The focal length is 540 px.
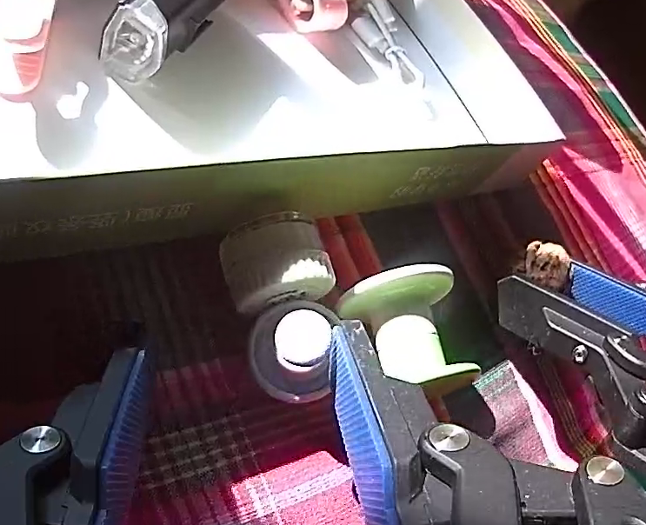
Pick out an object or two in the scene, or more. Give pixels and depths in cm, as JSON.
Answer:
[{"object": "pale green plastic spool", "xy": [408, 330], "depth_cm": 13.7}, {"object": "small round grey-rimmed cap", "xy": [299, 352], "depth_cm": 12.0}, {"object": "black bicycle lamp", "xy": [169, 17], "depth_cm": 14.7}, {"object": "cream ribbed jar lid", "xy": [273, 269], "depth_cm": 12.7}]

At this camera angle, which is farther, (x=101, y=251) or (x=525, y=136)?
(x=525, y=136)

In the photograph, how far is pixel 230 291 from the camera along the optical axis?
0.134 meters

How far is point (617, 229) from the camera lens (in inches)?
10.65

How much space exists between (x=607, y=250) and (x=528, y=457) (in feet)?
0.440

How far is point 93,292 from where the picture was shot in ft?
0.415

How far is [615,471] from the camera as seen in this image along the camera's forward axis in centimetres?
7.4

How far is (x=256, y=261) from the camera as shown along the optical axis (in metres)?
0.128

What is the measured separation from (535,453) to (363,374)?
0.105 metres

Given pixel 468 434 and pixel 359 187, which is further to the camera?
pixel 359 187

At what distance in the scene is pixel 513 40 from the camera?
328 mm

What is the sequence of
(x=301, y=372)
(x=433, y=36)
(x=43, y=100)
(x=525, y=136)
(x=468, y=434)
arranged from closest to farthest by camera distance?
1. (x=468, y=434)
2. (x=301, y=372)
3. (x=43, y=100)
4. (x=525, y=136)
5. (x=433, y=36)

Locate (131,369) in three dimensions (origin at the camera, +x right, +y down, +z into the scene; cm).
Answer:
(-3.7, 2.2, 9.9)

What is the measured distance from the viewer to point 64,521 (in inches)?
2.56

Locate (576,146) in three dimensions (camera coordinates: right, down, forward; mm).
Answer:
(154, -64, 291)

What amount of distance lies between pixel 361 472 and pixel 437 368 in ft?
0.156

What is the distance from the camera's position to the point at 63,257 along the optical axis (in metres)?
0.126

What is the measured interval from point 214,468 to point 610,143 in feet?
1.064
